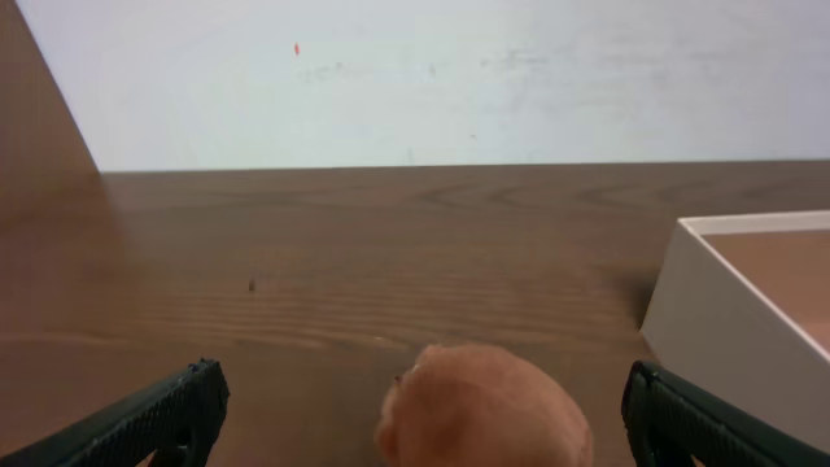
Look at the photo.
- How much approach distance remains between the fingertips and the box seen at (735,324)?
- Around 0.114 m.
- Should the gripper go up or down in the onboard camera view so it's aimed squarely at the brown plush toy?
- Down.
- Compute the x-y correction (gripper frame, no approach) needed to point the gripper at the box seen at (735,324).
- Right 0.175 m and down 0.074 m.
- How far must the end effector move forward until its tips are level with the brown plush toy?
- Around 0.065 m.
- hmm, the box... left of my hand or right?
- Right.
